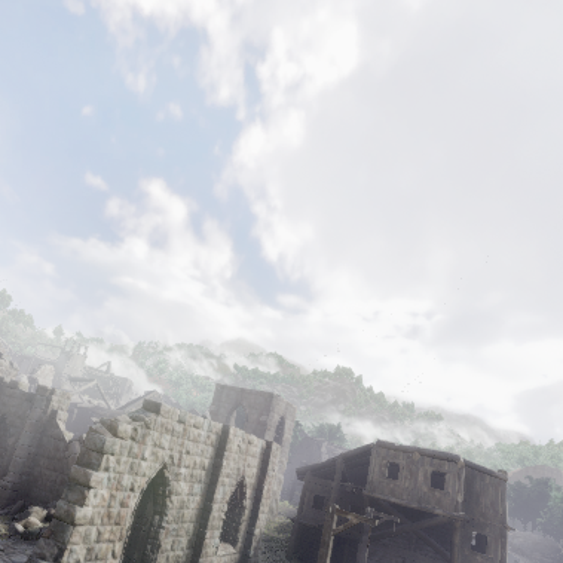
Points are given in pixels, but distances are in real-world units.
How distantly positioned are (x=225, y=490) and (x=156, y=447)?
17.2 ft

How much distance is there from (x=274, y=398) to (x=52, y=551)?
31067 mm

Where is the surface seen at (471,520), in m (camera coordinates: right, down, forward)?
(10.45, 13.60, 27.42)

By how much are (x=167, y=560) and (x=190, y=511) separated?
185 cm

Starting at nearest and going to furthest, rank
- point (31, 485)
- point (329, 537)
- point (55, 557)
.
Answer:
point (55, 557) < point (329, 537) < point (31, 485)

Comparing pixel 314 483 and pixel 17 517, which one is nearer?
pixel 17 517

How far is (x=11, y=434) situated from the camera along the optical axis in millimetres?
22283

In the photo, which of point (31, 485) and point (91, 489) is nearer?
point (91, 489)

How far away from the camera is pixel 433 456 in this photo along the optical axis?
2729 cm

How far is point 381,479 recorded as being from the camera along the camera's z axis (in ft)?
89.8

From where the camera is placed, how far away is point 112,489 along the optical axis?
12594 mm

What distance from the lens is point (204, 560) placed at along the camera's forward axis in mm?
17085

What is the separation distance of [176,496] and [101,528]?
381cm

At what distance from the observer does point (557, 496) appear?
260ft

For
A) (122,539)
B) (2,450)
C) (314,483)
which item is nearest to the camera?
(122,539)

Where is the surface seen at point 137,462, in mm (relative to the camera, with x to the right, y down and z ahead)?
(-4428, 5594, 13640)

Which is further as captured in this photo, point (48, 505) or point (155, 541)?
point (48, 505)

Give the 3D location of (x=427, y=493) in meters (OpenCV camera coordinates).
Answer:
(7.77, 11.79, 26.50)

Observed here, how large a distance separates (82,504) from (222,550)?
9811mm

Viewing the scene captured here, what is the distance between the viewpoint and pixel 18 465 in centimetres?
2076

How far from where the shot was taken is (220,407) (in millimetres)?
42568

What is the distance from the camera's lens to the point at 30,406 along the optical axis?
22346mm

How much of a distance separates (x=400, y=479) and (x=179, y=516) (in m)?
15.4
